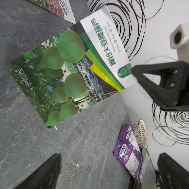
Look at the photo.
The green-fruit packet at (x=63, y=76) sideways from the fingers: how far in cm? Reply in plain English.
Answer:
Roughly 7.0 centimeters to the left for the green-fruit packet at (x=63, y=76).
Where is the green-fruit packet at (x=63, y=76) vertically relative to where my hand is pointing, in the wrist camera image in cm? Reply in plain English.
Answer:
3.9 centimeters up.
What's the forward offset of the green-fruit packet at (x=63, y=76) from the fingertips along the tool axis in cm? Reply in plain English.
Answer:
Estimated 9.5 centimeters.
